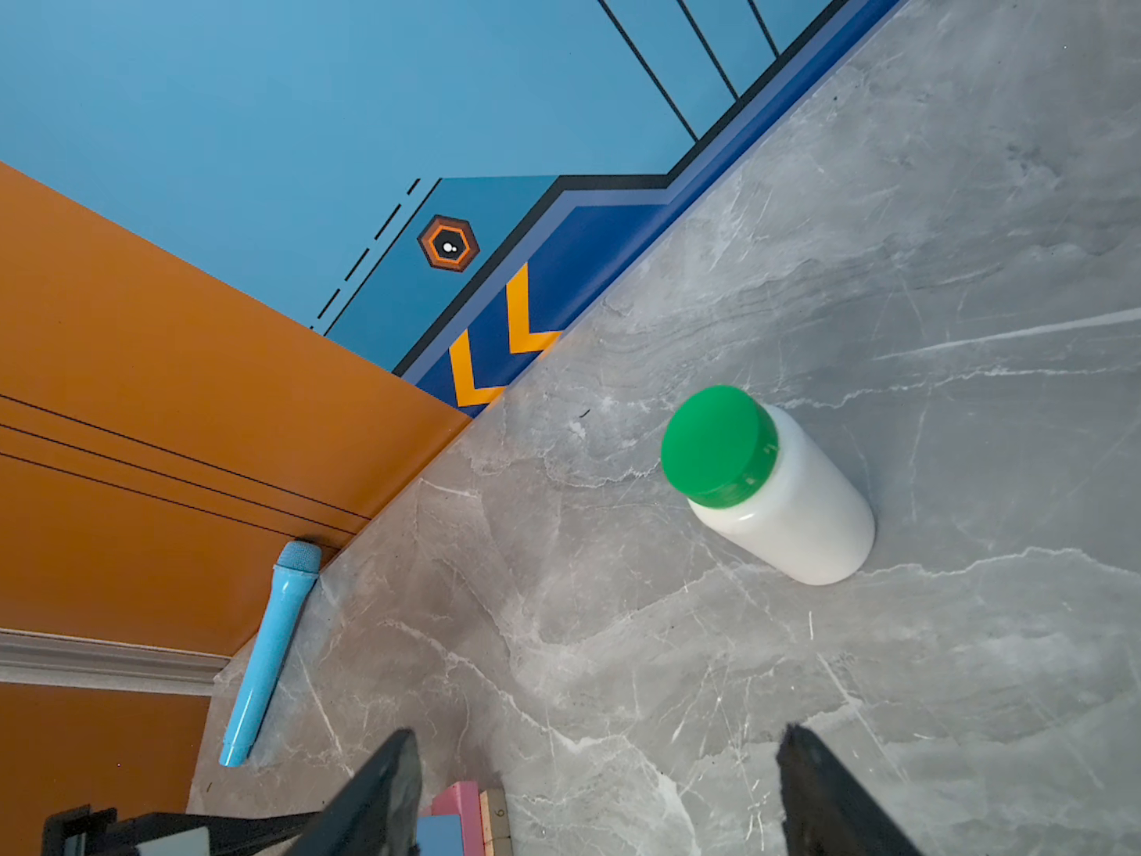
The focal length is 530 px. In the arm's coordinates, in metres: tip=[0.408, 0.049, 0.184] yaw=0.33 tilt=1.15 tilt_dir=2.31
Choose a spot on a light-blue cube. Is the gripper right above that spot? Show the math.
Light-blue cube: at (442, 852)
Spot straight below the gripper: (888, 768)
Gap right in the picture ~ -0.227 m
Gap up in the picture ~ -0.033 m
Picture right, in the arm's axes = (cos(yaw), sin(yaw)) = (cos(0.33), sin(0.33)) = (0.946, 0.324)
Picture up, in the arm's axes = (-sin(yaw), cos(yaw)) = (-0.324, 0.946)
Move = gap right * picture right + gap up * picture up = -0.227 * (0.946, 0.324) + (-0.033) * (-0.324, 0.946) = (-0.204, -0.105) m
New position = tip + move = (0.408, 0.049) + (-0.204, -0.105) = (0.204, -0.056) m
Distance to move = sqrt((-0.204)**2 + (-0.105)**2) = 0.229 m
Lined up (within 0.02 m)? 0.229 >= 0.02, so no
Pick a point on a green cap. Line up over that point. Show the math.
Green cap: at (719, 454)
Spot straight below the gripper: (888, 768)
Gap right in the picture ~ -0.001 m
Gap up in the picture ~ 0.086 m
Picture right, in the arm's axes = (cos(yaw), sin(yaw)) = (cos(0.33), sin(0.33)) = (0.946, 0.324)
Picture up, in the arm's axes = (-sin(yaw), cos(yaw)) = (-0.324, 0.946)
Move = gap right * picture right + gap up * picture up = -0.001 * (0.946, 0.324) + 0.086 * (-0.324, 0.946) = (-0.029, 0.081) m
New position = tip + move = (0.408, 0.049) + (-0.029, 0.081) = (0.379, 0.130) m
Distance to move = sqrt((-0.029)**2 + 0.081**2) = 0.086 m
Already lined up (within 0.02 m)? 0.086 >= 0.02, so no
